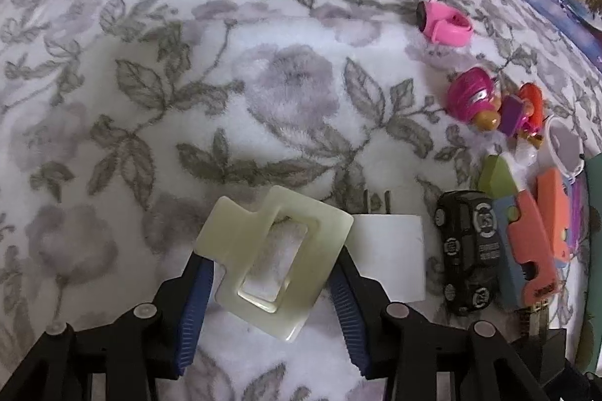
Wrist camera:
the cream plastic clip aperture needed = 4.7 centimeters
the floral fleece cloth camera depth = 18.9 centimeters
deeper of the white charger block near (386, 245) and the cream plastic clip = the white charger block
